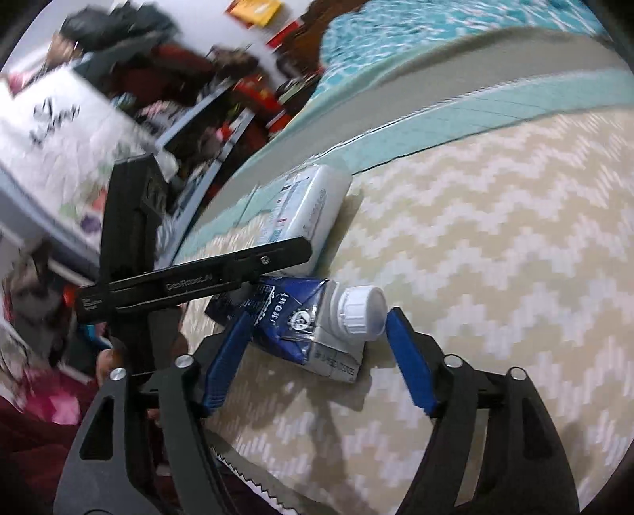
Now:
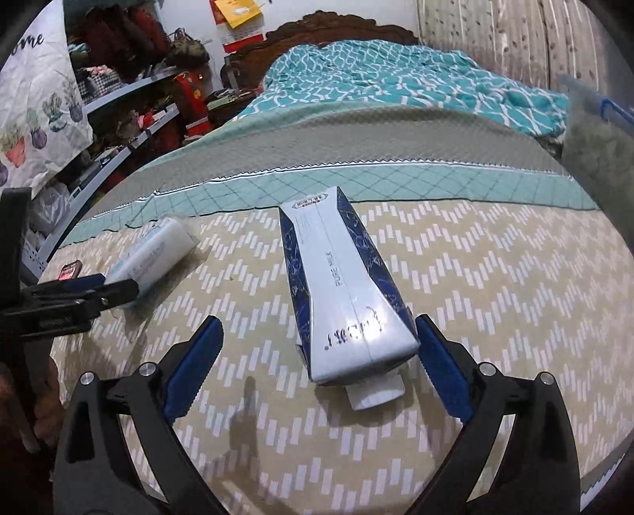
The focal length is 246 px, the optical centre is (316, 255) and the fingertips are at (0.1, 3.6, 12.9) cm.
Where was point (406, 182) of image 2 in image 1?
[499, 108]
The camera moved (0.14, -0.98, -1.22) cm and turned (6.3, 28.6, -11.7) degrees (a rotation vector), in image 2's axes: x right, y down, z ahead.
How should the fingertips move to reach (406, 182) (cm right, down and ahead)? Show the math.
In image 1: (499, 108)
Lens distortion: too large to triangulate
Depth ≈ 24.4 cm
Right of the camera ≈ 9.7 cm
Down from the camera ≈ -7.9 cm
From the fingertips = (right, down, depth) - fingertips = (9.7, -7.9, 24.4) - (0.1, 3.6, 12.9) = (9.6, -11.5, 11.5) cm
Between the fingers? no
